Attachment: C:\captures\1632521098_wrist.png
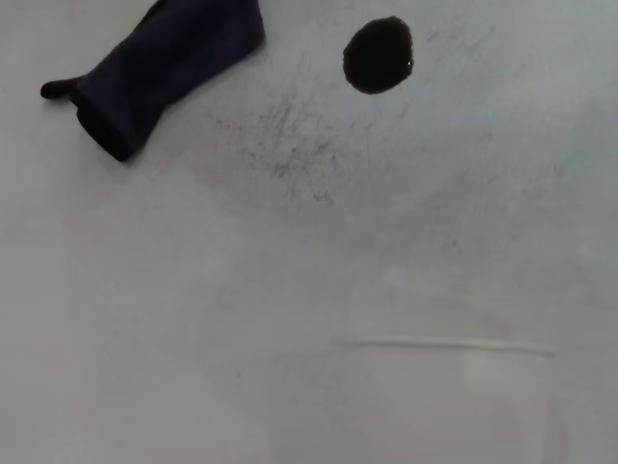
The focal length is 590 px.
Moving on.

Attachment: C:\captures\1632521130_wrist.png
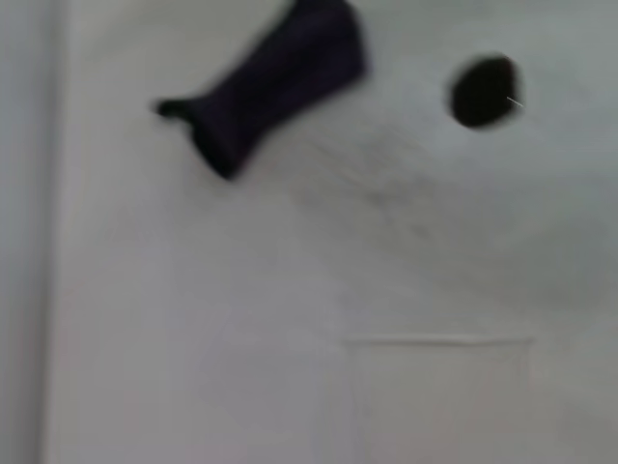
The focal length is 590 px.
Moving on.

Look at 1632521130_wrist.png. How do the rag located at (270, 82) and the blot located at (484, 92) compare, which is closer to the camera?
The blot.
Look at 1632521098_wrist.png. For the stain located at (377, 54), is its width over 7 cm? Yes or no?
No
